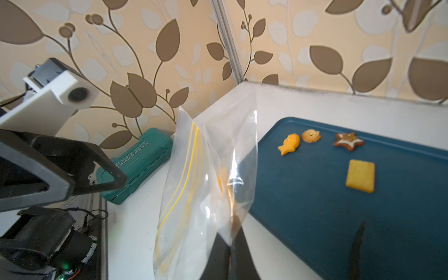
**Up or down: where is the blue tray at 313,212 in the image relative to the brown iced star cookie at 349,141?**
down

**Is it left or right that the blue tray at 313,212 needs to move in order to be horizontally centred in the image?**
left

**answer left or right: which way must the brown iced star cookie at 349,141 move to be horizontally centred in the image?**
left

